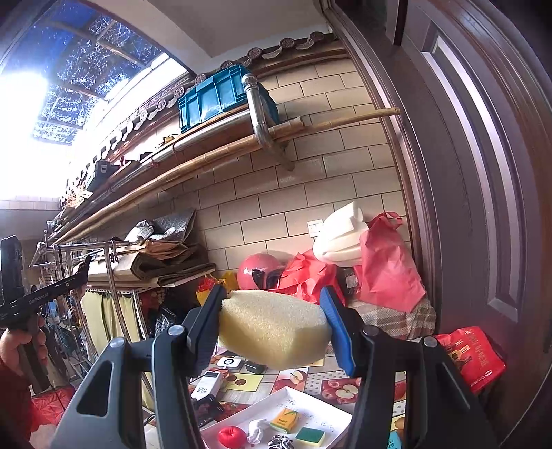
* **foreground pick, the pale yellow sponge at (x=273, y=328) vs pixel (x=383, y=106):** The pale yellow sponge at (x=273, y=328).
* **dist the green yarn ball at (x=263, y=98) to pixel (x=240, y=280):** Not in the image.
